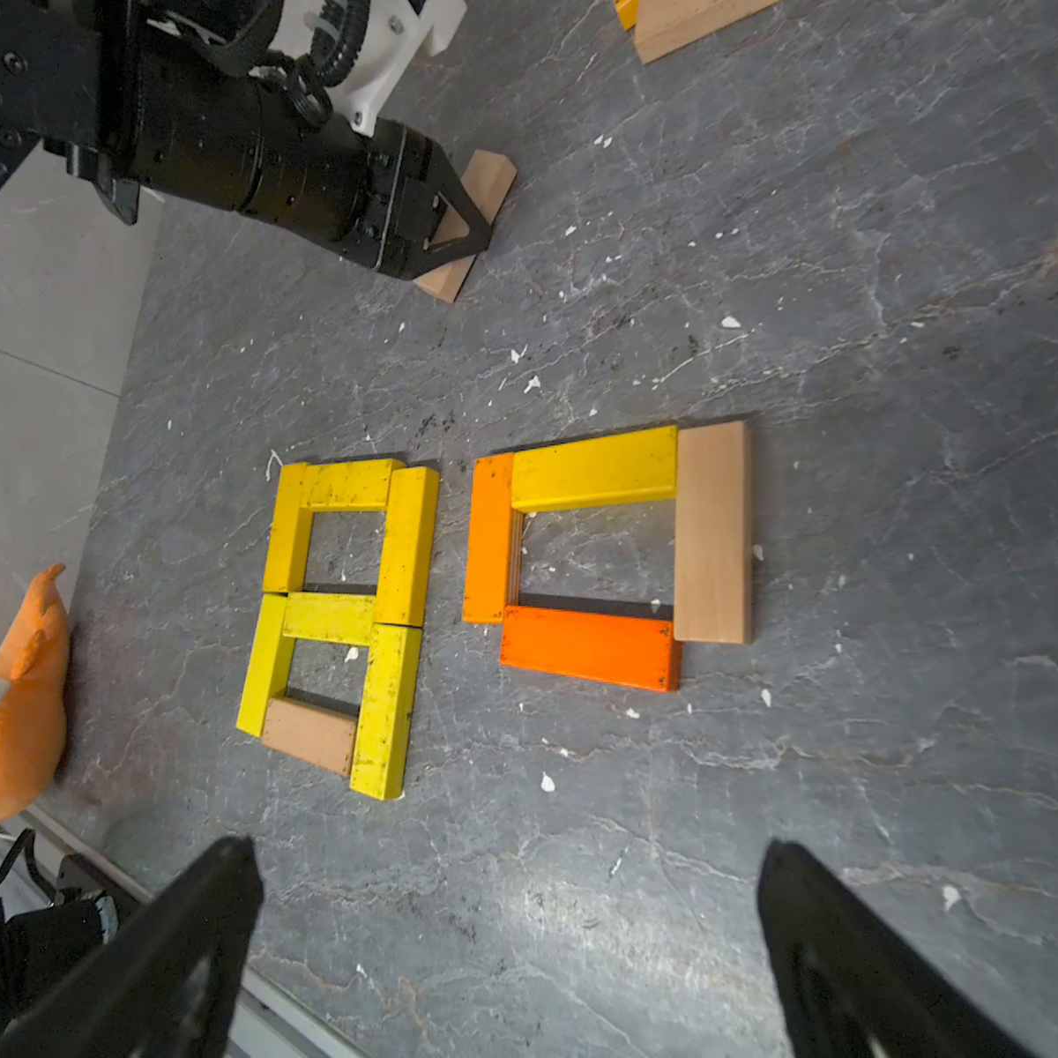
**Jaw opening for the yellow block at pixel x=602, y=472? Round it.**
3cm.

